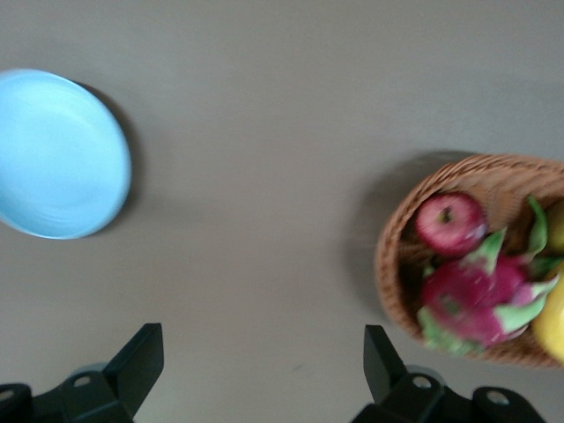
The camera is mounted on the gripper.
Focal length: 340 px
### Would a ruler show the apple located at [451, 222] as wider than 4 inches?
No

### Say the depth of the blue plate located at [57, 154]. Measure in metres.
0.417 metres or so.

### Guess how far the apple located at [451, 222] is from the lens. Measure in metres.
About 0.357 metres.

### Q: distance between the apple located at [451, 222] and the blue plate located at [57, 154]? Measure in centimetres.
Best guess: 46.6 centimetres.

